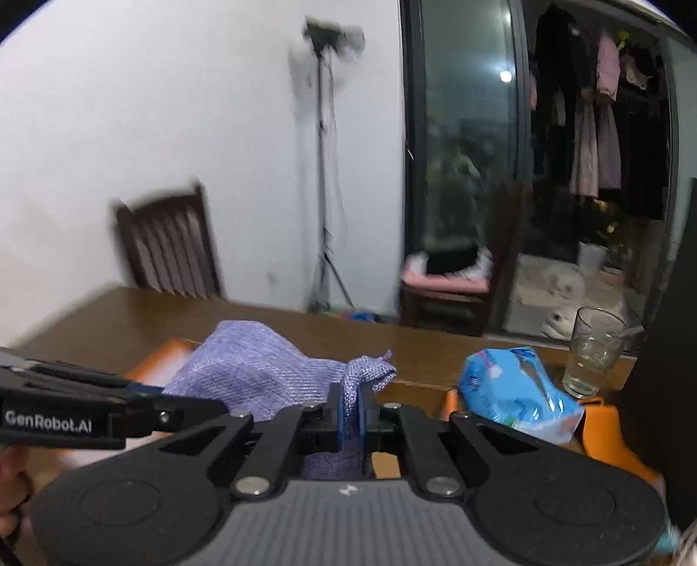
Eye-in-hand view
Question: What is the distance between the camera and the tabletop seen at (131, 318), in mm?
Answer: approximately 577 millimeters

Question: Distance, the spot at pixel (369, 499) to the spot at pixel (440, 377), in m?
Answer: approximately 0.378 meters

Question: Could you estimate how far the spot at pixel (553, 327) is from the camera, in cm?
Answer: approximately 176.4 centimeters

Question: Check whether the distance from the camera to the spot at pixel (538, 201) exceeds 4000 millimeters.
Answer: no

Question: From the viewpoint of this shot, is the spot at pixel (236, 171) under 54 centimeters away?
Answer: no

